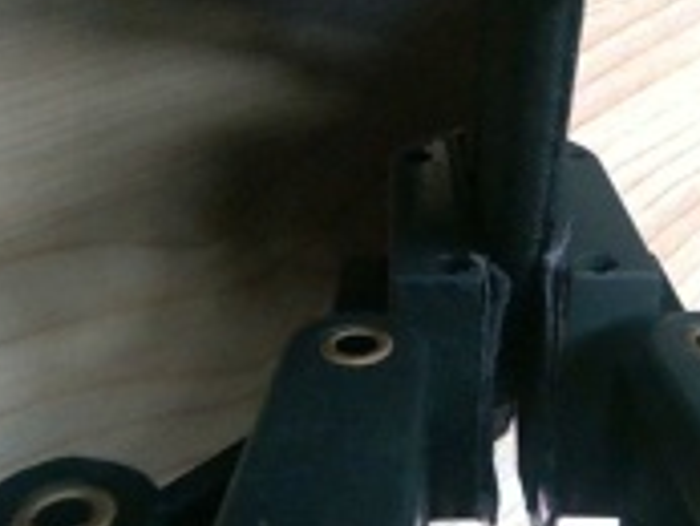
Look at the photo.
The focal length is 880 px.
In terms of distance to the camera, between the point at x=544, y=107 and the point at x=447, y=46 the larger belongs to the point at x=447, y=46.
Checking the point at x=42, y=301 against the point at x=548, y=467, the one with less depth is the point at x=548, y=467.
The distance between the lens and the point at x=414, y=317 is 3.2 inches.
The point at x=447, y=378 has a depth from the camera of 3.3 inches.
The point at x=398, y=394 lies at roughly 2.7 inches from the camera.
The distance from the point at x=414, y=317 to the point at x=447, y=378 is 0.3 inches.
